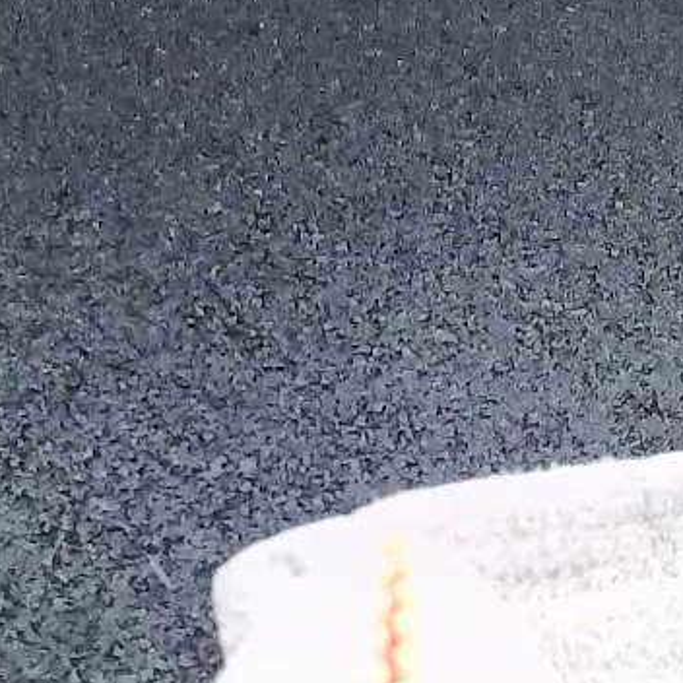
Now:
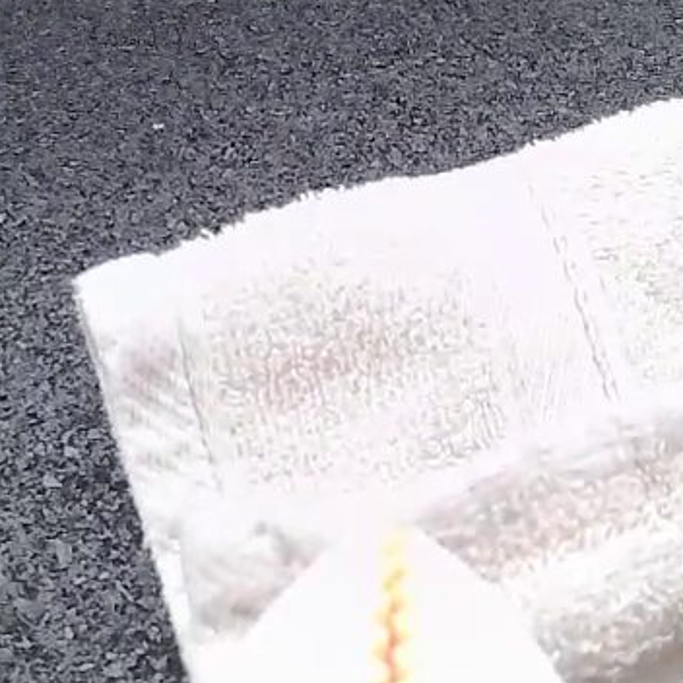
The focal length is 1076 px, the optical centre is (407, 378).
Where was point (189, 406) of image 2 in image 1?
out of view
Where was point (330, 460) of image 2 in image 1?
out of view
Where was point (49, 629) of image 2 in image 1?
out of view
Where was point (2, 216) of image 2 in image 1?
out of view
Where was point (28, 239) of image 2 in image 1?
out of view
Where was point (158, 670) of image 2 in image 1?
out of view
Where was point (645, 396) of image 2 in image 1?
out of view
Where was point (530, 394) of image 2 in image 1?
out of view
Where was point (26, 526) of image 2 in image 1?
out of view
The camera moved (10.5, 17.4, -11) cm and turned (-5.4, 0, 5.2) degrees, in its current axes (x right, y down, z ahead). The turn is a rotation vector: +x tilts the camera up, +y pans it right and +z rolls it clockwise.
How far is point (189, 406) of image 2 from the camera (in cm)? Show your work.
In image 1: out of view, so can't triangulate
Estimated depth: about 15.4 cm
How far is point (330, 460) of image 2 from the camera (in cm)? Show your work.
In image 1: out of view, so can't triangulate
Estimated depth: about 15.4 cm
